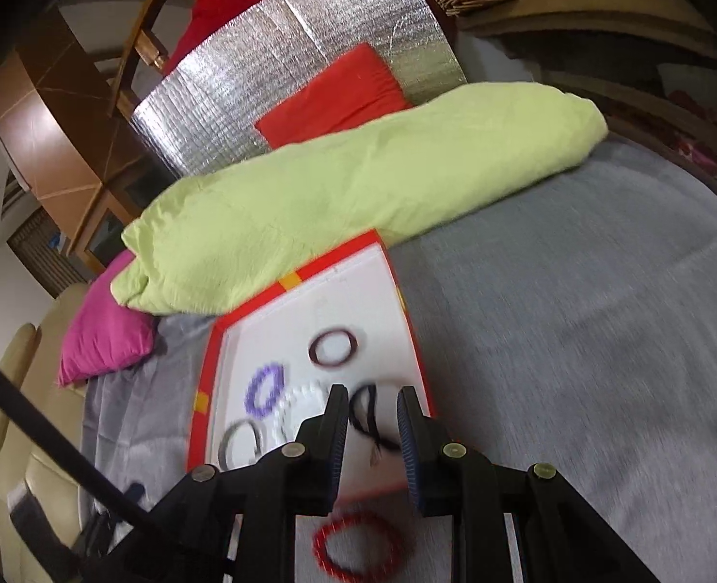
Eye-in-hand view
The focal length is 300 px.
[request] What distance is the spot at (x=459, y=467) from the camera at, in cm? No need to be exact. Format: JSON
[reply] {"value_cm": 7}
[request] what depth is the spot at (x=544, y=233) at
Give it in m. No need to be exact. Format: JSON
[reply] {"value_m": 0.24}
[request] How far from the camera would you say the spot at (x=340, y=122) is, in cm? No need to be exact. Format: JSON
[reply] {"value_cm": 70}
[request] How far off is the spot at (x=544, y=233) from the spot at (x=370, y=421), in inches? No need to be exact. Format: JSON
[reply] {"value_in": 9}
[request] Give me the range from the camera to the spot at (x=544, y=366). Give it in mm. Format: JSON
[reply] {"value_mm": 170}
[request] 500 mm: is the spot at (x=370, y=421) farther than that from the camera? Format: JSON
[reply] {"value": false}
